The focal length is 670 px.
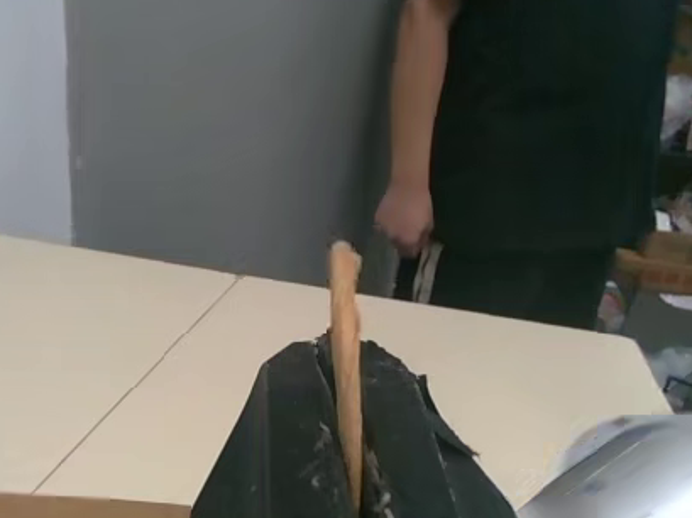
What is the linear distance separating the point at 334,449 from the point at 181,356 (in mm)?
456

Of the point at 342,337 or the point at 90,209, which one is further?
the point at 90,209

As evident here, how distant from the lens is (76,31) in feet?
2.960

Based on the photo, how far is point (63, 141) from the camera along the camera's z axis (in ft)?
3.078

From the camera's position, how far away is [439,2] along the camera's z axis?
2.828 feet

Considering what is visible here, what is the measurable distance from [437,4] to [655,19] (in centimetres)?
29.1

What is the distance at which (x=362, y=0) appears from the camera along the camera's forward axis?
3.022 feet

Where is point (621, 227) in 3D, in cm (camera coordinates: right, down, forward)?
(37.7, -4.1, 96.6)

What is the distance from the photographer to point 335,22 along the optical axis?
923 millimetres

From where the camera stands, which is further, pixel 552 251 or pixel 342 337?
pixel 552 251

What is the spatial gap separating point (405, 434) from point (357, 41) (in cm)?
92.2

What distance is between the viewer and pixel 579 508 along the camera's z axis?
0.552ft

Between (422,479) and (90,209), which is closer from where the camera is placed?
(422,479)

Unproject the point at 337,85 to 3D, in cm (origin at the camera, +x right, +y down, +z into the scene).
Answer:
(-1.3, -23.9, 94.7)

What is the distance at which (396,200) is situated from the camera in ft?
3.013

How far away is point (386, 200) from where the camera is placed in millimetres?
927

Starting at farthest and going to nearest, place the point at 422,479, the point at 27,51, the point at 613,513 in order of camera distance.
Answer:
1. the point at 27,51
2. the point at 613,513
3. the point at 422,479

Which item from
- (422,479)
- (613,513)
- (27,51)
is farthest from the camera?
(27,51)

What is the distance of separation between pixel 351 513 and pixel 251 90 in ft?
3.039

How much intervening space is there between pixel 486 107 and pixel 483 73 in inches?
1.66

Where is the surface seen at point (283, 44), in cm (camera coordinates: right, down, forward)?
(-8.6, -29.0, 92.4)

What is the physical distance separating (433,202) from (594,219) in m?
0.216

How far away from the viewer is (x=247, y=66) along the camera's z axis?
36.55 inches
